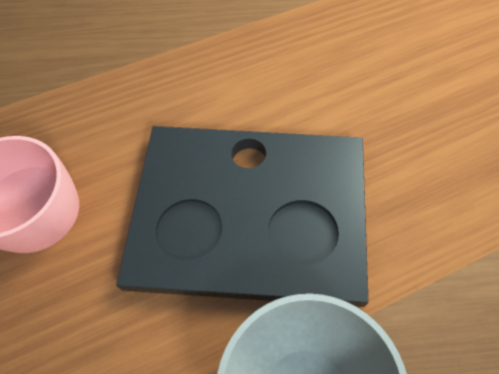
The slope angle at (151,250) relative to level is 0°.
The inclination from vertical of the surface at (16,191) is 90°.
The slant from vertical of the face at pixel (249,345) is 25°.
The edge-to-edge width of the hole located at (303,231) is 4.4 cm.
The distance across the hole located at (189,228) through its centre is 4.2 cm.
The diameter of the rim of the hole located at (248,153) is 2.4 cm.
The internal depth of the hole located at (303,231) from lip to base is 0.5 cm.
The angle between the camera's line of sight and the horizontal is 60°.
